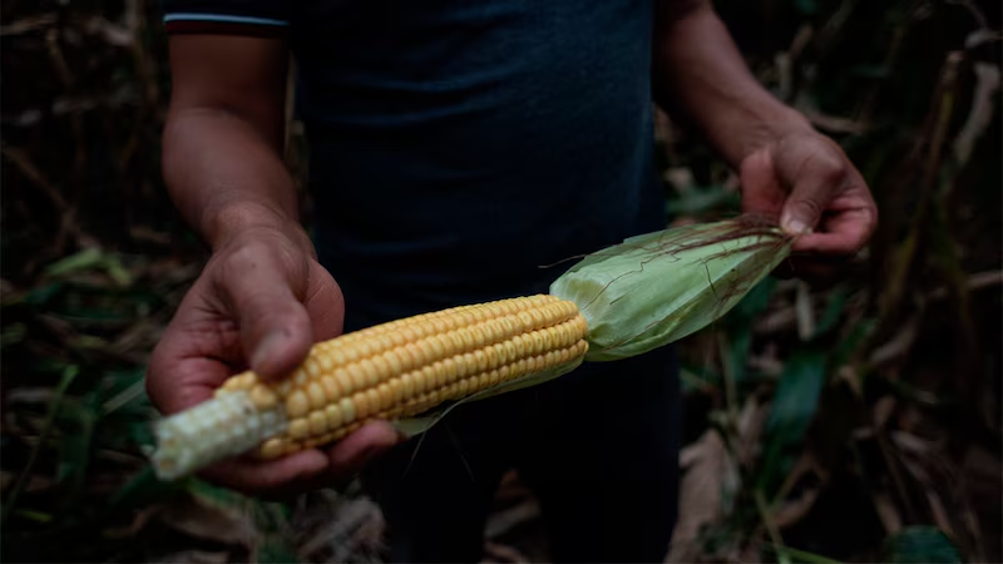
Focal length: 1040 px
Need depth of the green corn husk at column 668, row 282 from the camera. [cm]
58 cm
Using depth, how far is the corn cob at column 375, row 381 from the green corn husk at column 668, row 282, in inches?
9 in
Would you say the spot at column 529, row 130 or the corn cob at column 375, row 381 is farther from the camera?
The spot at column 529, row 130
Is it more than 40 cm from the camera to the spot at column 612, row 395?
Yes
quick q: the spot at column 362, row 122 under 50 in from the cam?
Yes
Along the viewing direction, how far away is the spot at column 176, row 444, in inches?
15 in
